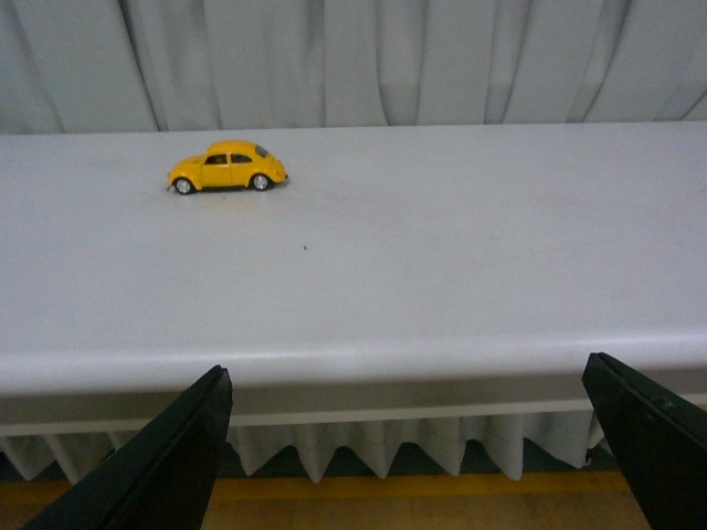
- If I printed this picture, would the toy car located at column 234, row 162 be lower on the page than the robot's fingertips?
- No.
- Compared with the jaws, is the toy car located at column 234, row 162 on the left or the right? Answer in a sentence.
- Relative to the end effector, the toy car located at column 234, row 162 falls on the left.
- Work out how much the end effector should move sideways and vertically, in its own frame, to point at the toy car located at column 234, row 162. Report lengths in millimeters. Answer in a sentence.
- In the gripper's own frame, pointing the fingers straight at the toy car located at column 234, row 162 calls for a shift of 132 mm left and 61 mm down.
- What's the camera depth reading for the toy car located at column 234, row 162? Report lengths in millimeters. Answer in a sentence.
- The z-distance from the camera to the toy car located at column 234, row 162 is 454 mm.
